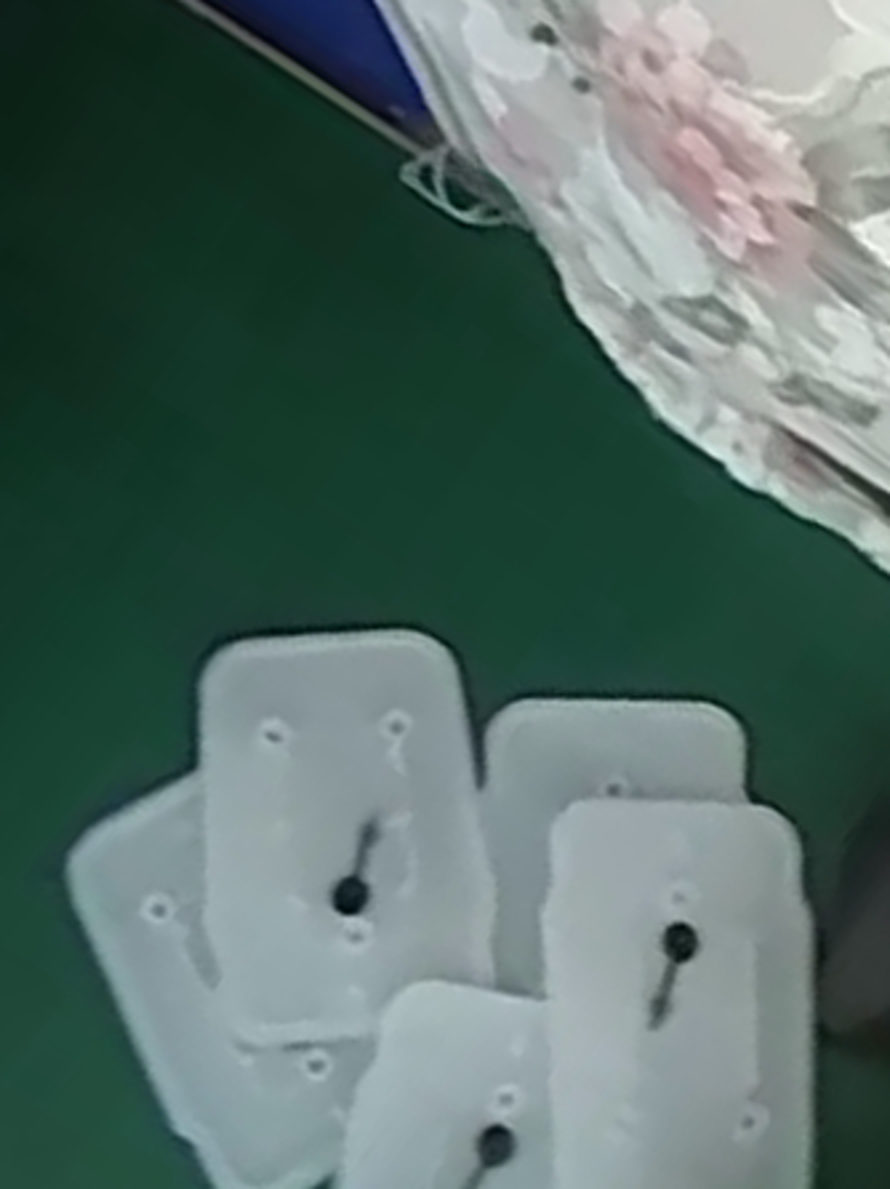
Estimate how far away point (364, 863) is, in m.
0.331
